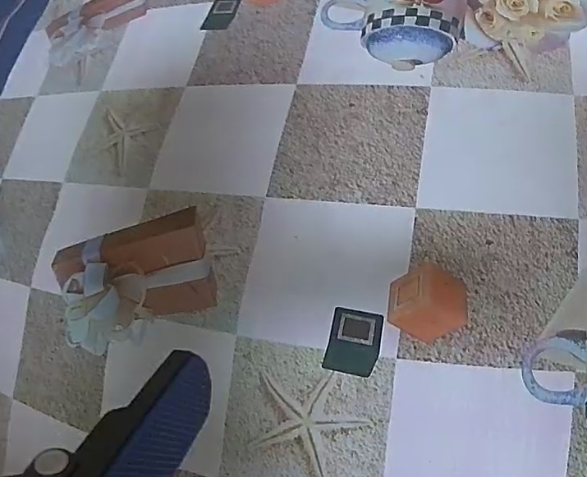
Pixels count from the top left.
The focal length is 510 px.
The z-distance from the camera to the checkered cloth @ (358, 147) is 8.6 inches.
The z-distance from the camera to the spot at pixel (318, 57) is 9.6 inches.
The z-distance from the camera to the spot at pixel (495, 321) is 6.9 inches.
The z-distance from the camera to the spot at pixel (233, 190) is 9.1 inches.
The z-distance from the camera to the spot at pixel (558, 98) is 7.7 inches.
